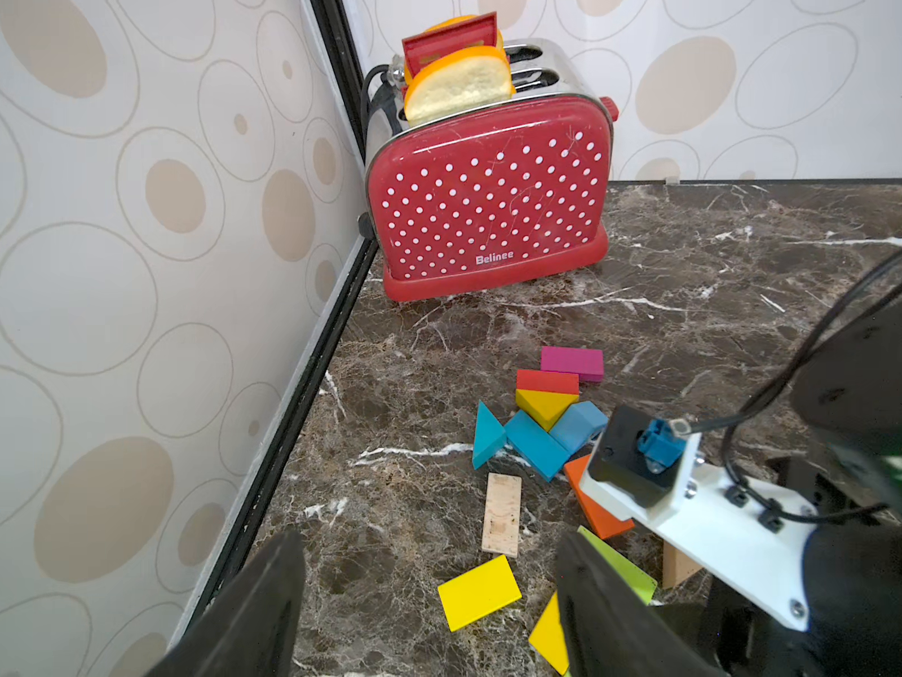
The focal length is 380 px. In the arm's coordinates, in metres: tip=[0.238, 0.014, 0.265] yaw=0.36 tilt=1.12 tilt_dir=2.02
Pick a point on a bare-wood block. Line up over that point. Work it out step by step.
Bare-wood block: at (503, 487)
Going straight down, the gripper lands at: (482, 609)
Error right in the image ≈ 0.026 m
Error up in the image ≈ 0.084 m
Image right, in the arm's axes = (cos(yaw), sin(yaw)) = (cos(0.36), sin(0.36)) = (0.936, 0.352)
Image up, in the arm's axes = (-sin(yaw), cos(yaw)) = (-0.352, 0.936)
Move = error right · image right + error up · image up = 0.026 · (0.936, 0.352) + 0.084 · (-0.352, 0.936) = (-0.005, 0.088) m
Goal = tip + move = (0.238, 0.014) + (-0.005, 0.088) = (0.233, 0.102) m
Distance to move = √((-0.005)² + 0.088²) = 0.088 m
Lined up to begin with (within 0.02 m)? 0.088 ≥ 0.02, so no
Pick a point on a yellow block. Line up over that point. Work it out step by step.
Yellow block: at (483, 590)
Going straight down, the gripper lands at: (482, 609)
Error right in the image ≈ 0.002 m
Error up in the image ≈ 0.012 m
Image right, in the arm's axes = (cos(yaw), sin(yaw)) = (cos(0.36), sin(0.36)) = (0.936, 0.352)
Image up, in the arm's axes = (-sin(yaw), cos(yaw)) = (-0.352, 0.936)
Move = error right · image right + error up · image up = 0.002 · (0.936, 0.352) + 0.012 · (-0.352, 0.936) = (-0.002, 0.012) m
Goal = tip + move = (0.238, 0.014) + (-0.002, 0.012) = (0.236, 0.026) m
Distance to move = √((-0.002)² + 0.012²) = 0.012 m
Lined up to begin with (within 0.02 m)? 0.012 < 0.02, so yes
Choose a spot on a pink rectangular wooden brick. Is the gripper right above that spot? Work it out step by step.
Pink rectangular wooden brick: at (574, 360)
Going straight down, the gripper lands at: (482, 609)
Error right in the image ≈ 0.113 m
Error up in the image ≈ 0.198 m
Image right, in the arm's axes = (cos(yaw), sin(yaw)) = (cos(0.36), sin(0.36)) = (0.936, 0.352)
Image up, in the arm's axes = (-sin(yaw), cos(yaw)) = (-0.352, 0.936)
Move = error right · image right + error up · image up = 0.113 · (0.936, 0.352) + 0.198 · (-0.352, 0.936) = (0.036, 0.225) m
Goal = tip + move = (0.238, 0.014) + (0.036, 0.225) = (0.274, 0.239) m
Distance to move = √(0.036² + 0.225²) = 0.228 m
Lined up (within 0.02 m)? 0.228 ≥ 0.02, so no
